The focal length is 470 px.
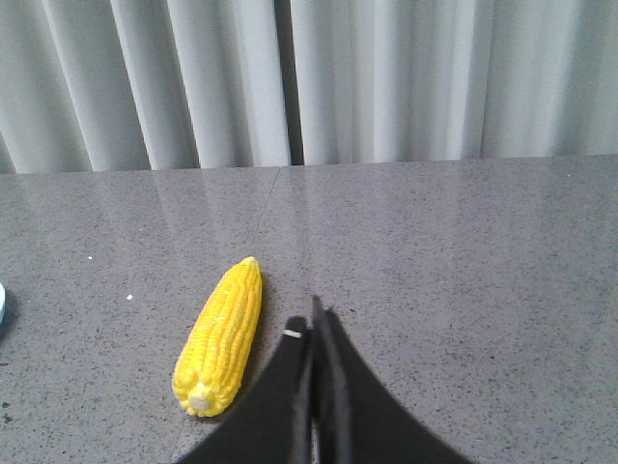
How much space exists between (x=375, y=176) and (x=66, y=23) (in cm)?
50.6

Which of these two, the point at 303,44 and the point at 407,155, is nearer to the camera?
the point at 303,44

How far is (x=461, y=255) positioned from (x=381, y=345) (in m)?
0.164

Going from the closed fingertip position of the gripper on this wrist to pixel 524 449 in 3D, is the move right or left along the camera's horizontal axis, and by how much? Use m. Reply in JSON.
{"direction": "right", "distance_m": 0.142}

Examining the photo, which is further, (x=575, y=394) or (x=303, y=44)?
(x=303, y=44)

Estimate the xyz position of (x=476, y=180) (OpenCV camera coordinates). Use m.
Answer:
(0.242, -0.057, 0.677)

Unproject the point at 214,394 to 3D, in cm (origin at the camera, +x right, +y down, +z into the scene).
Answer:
(-6.4, 12.3, 33.7)

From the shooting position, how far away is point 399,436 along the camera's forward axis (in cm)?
6.6

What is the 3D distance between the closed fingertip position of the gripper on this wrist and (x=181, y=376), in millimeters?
253

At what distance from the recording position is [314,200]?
26.04 inches

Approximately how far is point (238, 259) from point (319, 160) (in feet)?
0.990

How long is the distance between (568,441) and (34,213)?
696 millimetres

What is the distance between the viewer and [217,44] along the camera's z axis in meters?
0.727

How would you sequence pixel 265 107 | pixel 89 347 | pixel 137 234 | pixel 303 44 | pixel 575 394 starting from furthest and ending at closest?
1. pixel 265 107
2. pixel 303 44
3. pixel 137 234
4. pixel 89 347
5. pixel 575 394

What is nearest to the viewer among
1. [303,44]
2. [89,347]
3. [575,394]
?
[575,394]

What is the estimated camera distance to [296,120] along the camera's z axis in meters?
0.763

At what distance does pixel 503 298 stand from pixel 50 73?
738mm

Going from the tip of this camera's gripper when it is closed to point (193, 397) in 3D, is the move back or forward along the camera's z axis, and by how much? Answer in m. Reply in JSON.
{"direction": "forward", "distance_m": 0.219}

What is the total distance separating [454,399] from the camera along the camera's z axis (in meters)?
0.355

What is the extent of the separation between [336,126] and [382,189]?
0.158 metres

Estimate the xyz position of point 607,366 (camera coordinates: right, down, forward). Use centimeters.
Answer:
(23.3, 11.3, 37.0)

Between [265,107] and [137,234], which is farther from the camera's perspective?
[265,107]

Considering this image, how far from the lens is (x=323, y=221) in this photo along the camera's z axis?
0.607 m

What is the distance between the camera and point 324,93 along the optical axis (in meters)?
0.736

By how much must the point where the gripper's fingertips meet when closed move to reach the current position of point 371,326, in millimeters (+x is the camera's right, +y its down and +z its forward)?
(56, 63, 314)

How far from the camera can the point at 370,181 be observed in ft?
2.300

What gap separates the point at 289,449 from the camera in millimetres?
64
